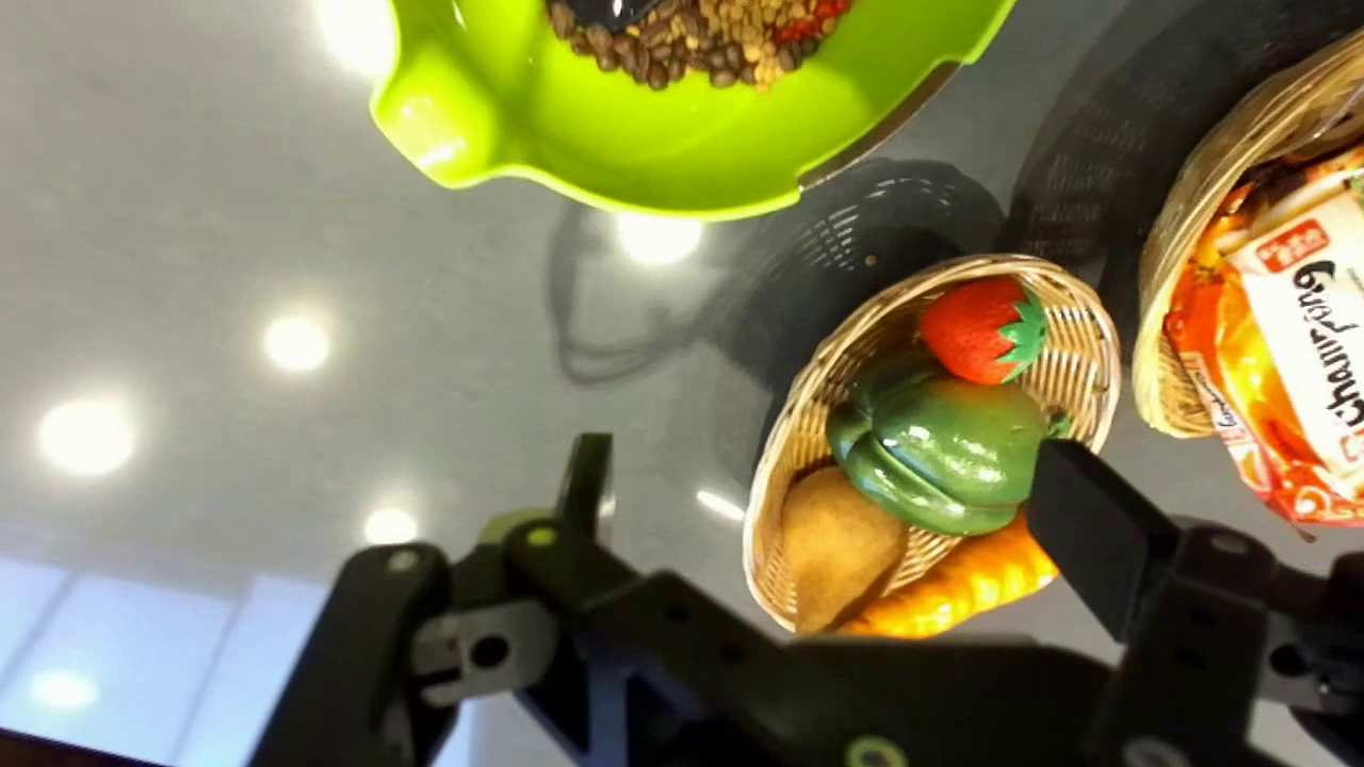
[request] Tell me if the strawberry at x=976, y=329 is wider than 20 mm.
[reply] Yep.
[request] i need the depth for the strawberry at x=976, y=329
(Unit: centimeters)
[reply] 32.1 cm.
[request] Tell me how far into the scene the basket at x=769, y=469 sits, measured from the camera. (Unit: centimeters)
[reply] 35.5 cm.
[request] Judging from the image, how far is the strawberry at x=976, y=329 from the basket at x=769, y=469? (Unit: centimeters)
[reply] 10.7 cm.
